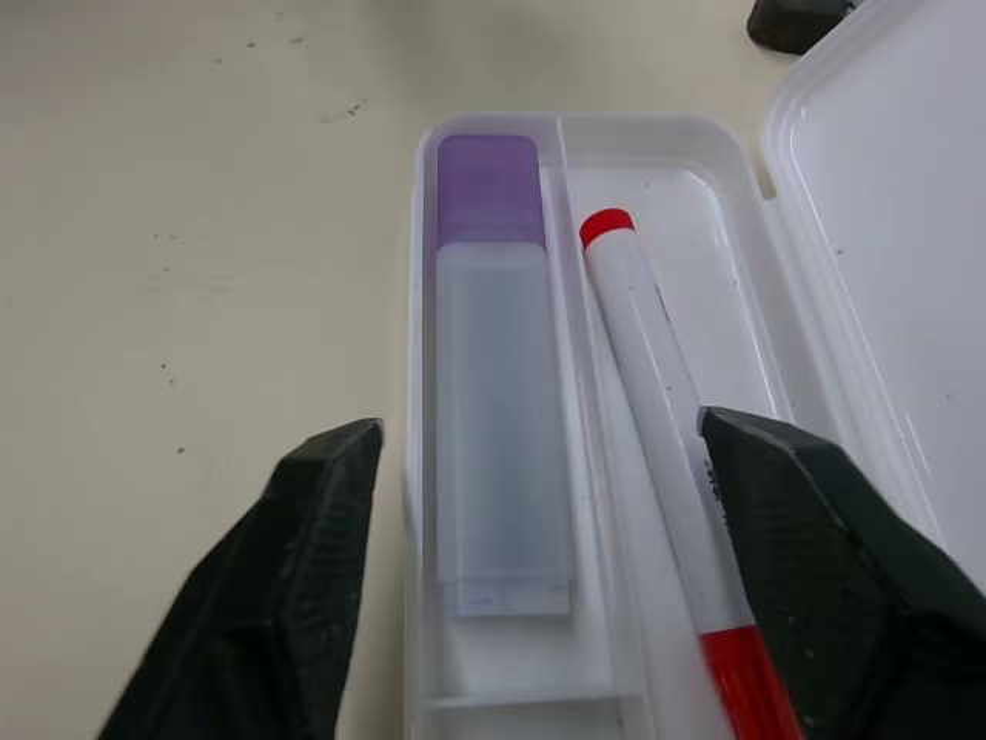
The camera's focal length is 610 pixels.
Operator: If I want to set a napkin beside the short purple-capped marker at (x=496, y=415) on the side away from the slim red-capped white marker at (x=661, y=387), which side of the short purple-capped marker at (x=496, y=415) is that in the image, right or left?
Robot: left
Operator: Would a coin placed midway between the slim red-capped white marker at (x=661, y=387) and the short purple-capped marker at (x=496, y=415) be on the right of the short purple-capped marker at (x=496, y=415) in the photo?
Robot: yes
